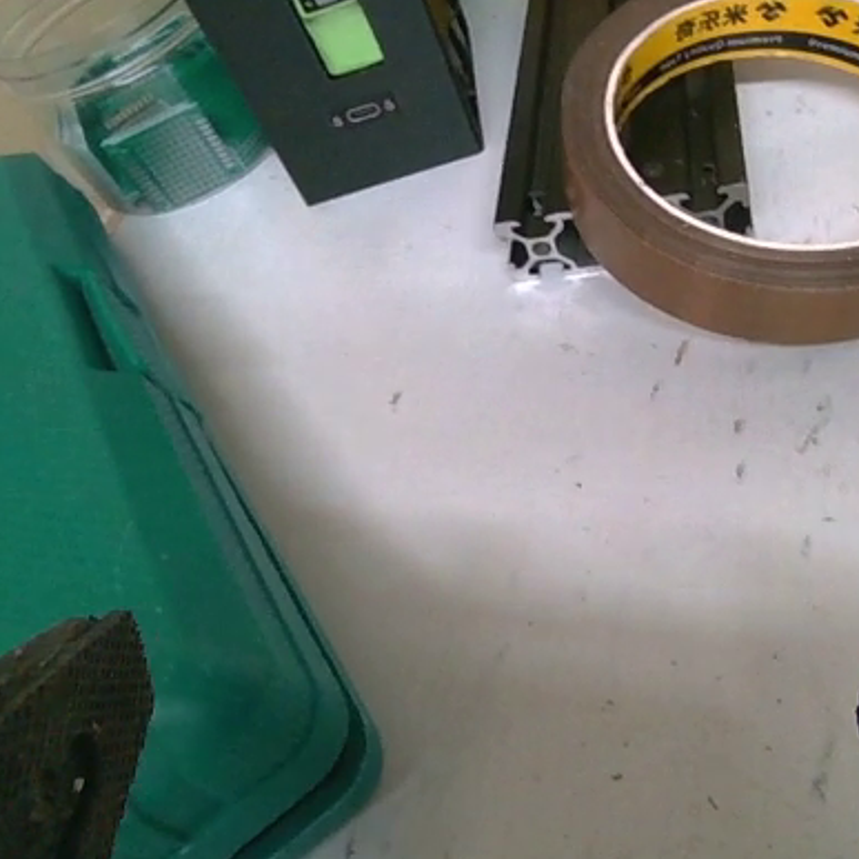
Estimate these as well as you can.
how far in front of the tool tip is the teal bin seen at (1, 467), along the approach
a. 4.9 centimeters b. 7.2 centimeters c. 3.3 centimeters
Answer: b.
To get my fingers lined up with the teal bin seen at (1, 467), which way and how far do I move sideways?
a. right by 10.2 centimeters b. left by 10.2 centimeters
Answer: b.
